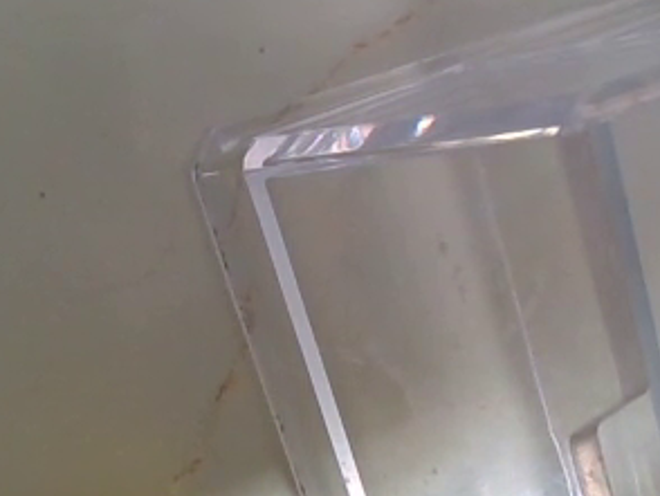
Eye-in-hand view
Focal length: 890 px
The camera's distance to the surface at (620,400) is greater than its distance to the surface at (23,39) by 0.032 meters.
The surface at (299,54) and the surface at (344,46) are 0.006 meters apart.
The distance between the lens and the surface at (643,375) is 0.123 meters.
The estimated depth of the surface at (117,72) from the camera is 0.094 meters.
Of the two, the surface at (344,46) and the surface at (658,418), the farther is the surface at (658,418).
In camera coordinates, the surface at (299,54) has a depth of 0.101 meters.
